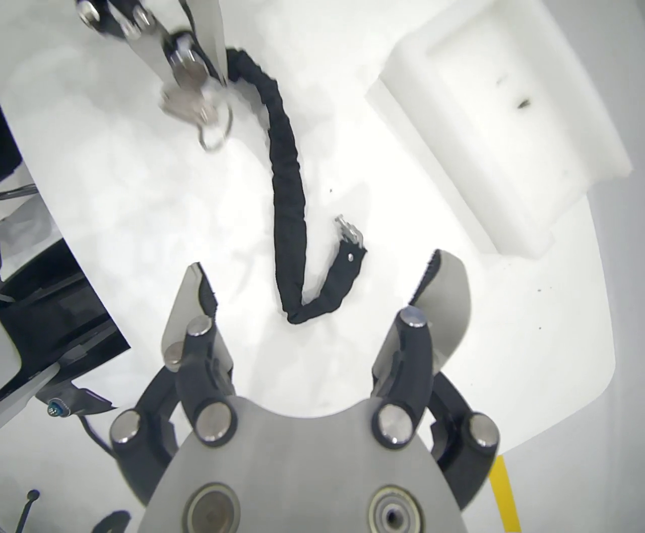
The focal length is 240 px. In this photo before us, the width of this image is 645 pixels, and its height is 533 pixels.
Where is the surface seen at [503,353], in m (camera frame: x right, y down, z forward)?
(0.254, 0.134, 0.308)

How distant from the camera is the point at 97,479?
105.5cm

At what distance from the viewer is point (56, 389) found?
581mm

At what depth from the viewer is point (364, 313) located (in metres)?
0.294

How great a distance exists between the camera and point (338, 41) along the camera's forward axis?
246 mm

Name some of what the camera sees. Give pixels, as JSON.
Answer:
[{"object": "black cable", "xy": [291, 176]}]

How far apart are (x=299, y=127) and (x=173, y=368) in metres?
0.254

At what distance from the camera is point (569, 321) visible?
0.997ft

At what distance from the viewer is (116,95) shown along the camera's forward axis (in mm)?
248

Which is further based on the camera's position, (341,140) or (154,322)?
(154,322)

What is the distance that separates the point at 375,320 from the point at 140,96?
36.8cm

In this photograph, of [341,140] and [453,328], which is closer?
[453,328]

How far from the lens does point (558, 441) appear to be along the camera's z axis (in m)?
1.080

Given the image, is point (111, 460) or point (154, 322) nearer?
point (154, 322)

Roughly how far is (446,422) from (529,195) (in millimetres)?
300

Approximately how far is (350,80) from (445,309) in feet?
0.880

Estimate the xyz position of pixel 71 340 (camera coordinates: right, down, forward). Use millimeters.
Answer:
(-616, 222, 570)

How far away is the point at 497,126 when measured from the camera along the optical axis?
24.8 cm
